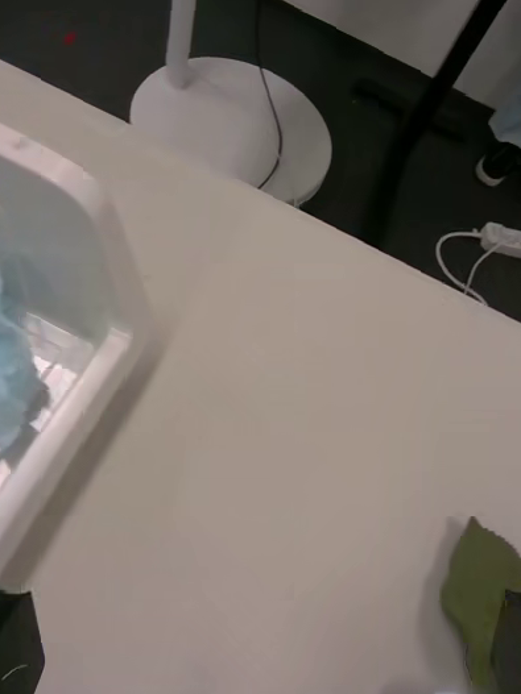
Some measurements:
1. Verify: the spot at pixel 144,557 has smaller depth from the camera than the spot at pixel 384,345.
yep
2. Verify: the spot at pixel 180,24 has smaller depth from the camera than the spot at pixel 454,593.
nope
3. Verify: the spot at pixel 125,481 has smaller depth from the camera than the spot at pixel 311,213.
yep
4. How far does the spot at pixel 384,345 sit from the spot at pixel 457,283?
1.146 m
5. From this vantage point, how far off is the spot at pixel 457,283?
1.401 m
